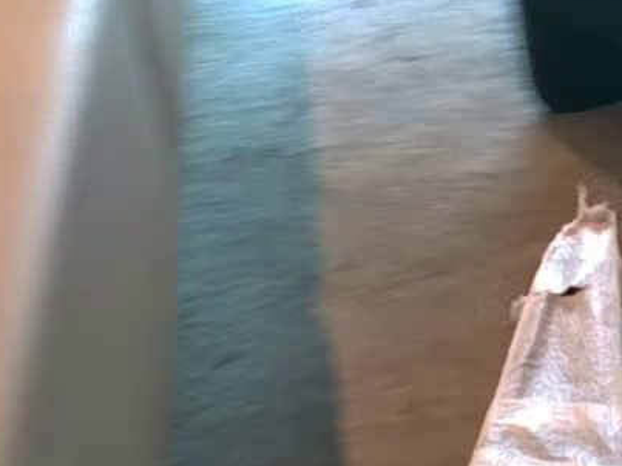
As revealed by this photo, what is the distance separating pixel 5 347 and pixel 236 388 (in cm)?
54.6

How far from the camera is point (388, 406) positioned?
96.2cm

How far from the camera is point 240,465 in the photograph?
0.938 meters

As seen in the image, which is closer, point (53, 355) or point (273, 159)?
point (53, 355)

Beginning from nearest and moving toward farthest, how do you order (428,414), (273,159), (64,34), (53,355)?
(53,355) < (64,34) < (428,414) < (273,159)

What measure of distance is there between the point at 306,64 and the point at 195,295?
1.577 feet

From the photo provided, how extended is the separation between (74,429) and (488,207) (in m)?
0.742

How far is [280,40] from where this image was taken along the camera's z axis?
152.4cm

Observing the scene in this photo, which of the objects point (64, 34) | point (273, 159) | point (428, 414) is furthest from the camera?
point (273, 159)

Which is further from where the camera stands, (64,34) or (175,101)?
(175,101)

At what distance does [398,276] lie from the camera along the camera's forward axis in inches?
43.38

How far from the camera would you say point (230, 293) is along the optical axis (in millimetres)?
1117

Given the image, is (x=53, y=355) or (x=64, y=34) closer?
(x=53, y=355)

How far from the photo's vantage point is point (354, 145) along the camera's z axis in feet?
4.273

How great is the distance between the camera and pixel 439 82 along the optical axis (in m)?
1.397

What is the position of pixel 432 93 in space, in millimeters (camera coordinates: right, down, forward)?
(169, -189, 1371)

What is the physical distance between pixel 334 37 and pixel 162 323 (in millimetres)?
813

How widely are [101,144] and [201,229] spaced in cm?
52.3

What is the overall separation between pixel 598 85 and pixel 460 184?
24.1 cm

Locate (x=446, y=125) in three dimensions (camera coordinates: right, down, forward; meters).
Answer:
(0.180, -0.139, 1.309)

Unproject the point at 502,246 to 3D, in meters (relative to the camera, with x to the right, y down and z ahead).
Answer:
(0.217, 0.015, 1.115)

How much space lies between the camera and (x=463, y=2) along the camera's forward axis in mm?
1561

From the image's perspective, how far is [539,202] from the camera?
116.4 cm
